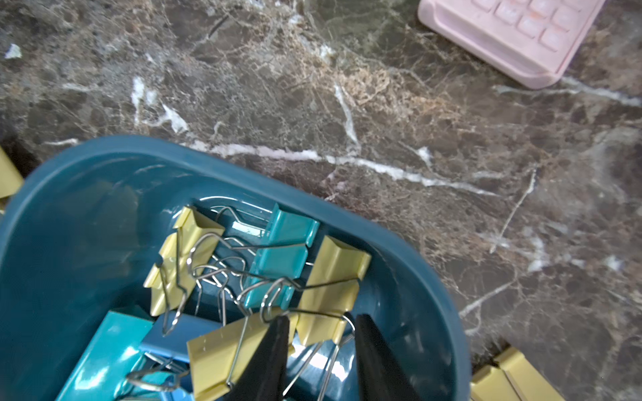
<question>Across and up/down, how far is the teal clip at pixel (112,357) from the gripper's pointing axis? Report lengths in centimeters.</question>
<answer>The gripper should go 10.7 cm left and 3.1 cm down.</answer>
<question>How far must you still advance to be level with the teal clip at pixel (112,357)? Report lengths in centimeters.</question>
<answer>That'd be 0.7 cm.</answer>
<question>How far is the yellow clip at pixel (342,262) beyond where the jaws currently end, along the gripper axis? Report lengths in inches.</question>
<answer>About 1.2 in, forward only.</answer>
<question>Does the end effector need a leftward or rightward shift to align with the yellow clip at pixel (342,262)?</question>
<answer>I'd say right.</answer>
